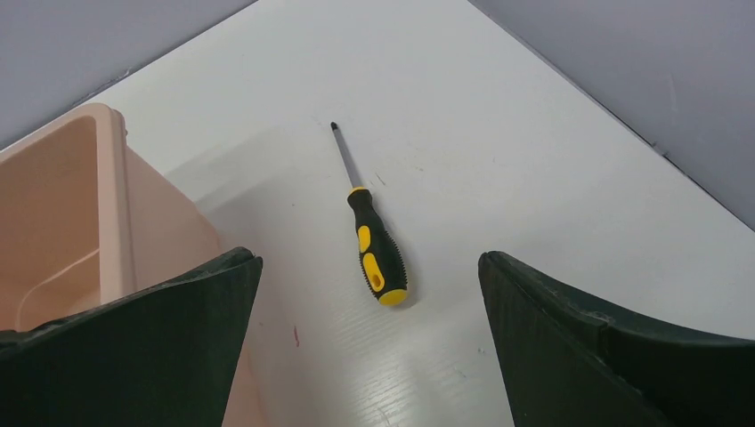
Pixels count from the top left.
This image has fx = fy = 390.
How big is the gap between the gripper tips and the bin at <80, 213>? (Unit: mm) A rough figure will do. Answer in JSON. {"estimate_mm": 281}
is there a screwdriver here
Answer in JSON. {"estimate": true}
